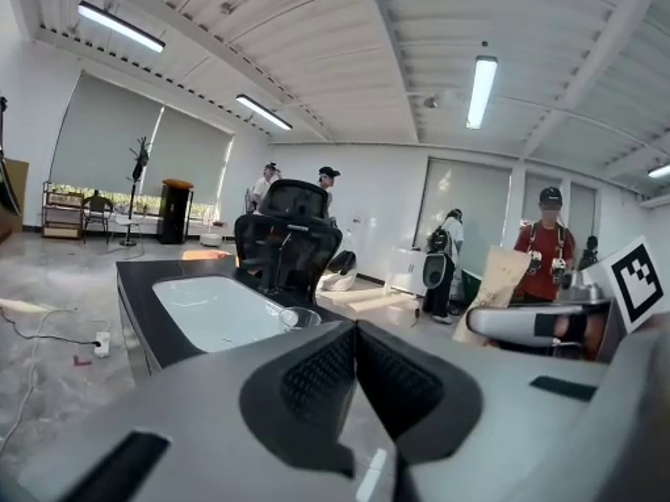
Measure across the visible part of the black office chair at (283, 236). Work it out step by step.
Physical size ≈ 50.2 cm
Endpoints: (238, 217), (333, 257)
Size in pixels = √((333 - 238)² + (257 - 217)²) = 103 px
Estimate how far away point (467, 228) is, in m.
3.281
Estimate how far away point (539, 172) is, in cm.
280.0
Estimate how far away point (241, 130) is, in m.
3.879
